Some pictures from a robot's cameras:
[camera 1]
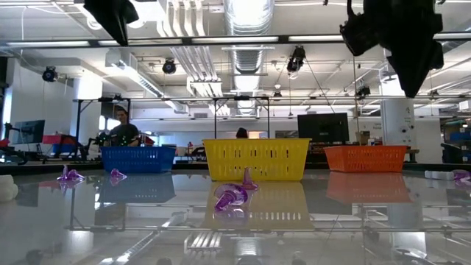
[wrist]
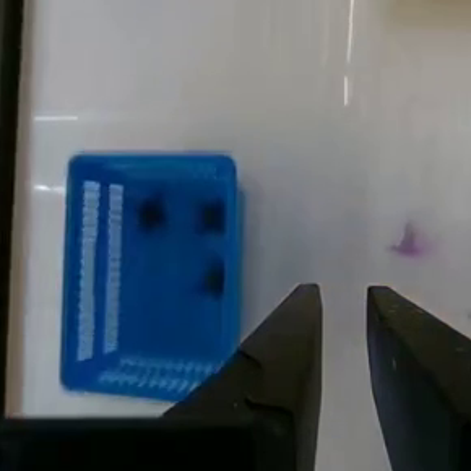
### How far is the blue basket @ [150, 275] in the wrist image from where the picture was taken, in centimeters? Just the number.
37.8

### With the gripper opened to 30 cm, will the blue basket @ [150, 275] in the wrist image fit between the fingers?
Yep

